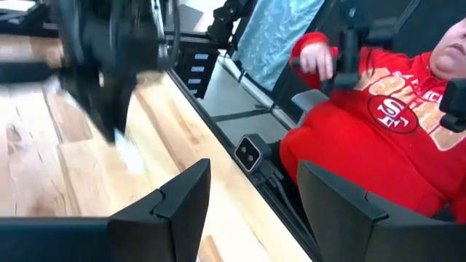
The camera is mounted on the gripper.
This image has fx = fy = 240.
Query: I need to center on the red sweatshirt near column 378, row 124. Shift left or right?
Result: Easy: right.
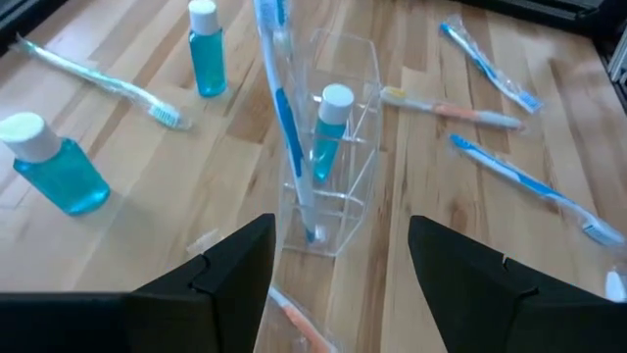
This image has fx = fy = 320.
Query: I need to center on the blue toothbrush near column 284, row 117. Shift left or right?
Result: Easy: left.
